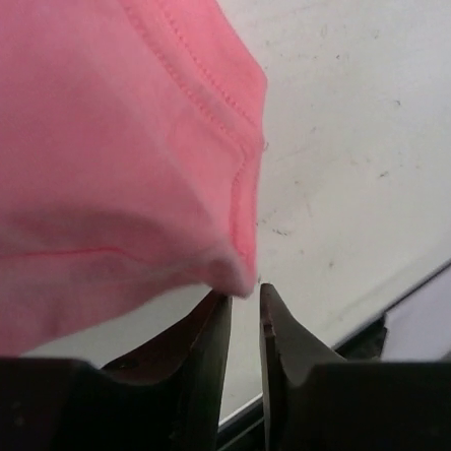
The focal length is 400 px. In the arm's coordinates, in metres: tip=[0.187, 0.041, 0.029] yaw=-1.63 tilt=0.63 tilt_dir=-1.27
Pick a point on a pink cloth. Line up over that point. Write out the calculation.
Pink cloth: at (101, 121)
Spot straight below the gripper: (236, 284)
Offset right in the picture: about -0.032 m
Offset up in the picture: about 0.065 m
Picture right, in the arm's axes = (cos(yaw), sin(yaw)) = (cos(-1.63), sin(-1.63)) = (-0.059, -0.998)
Picture up, in the arm's axes = (-sin(yaw), cos(yaw)) = (0.998, -0.059)
Move = offset right * picture right + offset up * picture up = -0.032 * (-0.059, -0.998) + 0.065 * (0.998, -0.059) = (0.067, 0.028) m
New position = tip + move = (0.187, 0.041) + (0.067, 0.028) = (0.254, 0.069) m
Distance to move = sqrt(0.067^2 + 0.028^2) = 0.073 m
Lined up already (within 0.02 m)? 0.073 >= 0.02, so no
